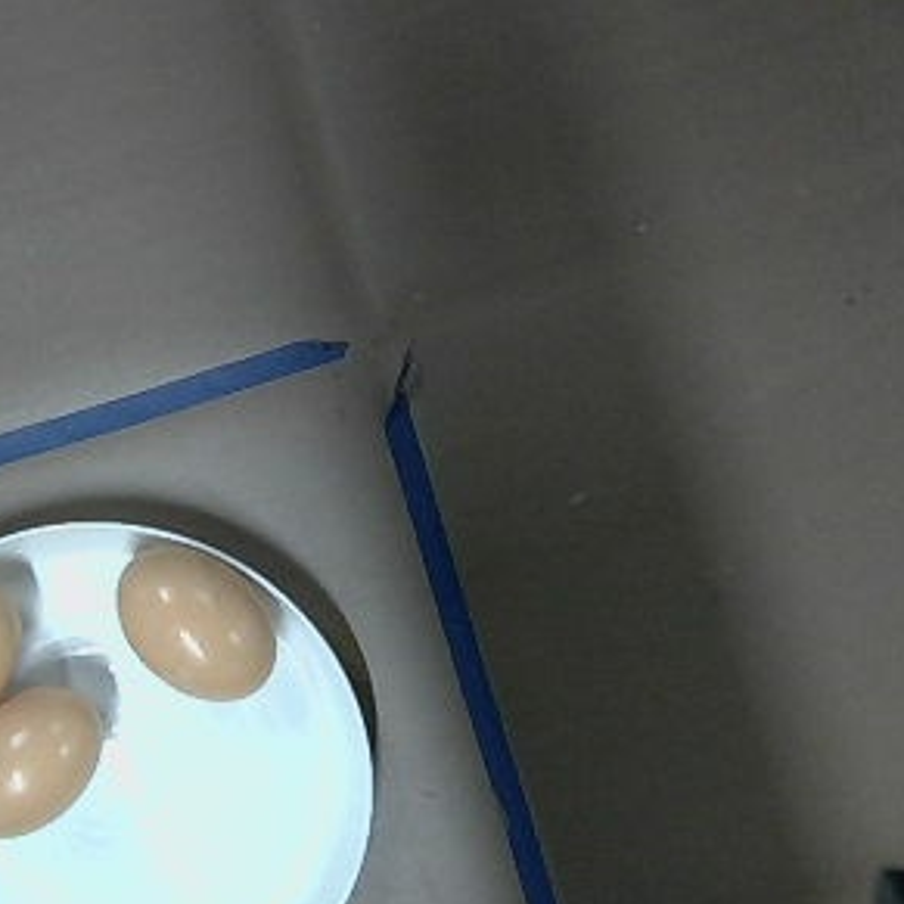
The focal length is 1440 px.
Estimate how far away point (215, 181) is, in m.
0.469
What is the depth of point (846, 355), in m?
0.472
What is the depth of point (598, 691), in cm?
49.3
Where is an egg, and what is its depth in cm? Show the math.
Position in the image: (191, 610)
Endpoints: (125, 570), (267, 676)
Apparent size = sqrt((267 - 125)**2 + (676 - 570)**2) = 177 px
True size ~ 5.7 cm
Depth = focal length * true size / apparent size = 1440 * 5.7 / 177 = 46.4 cm
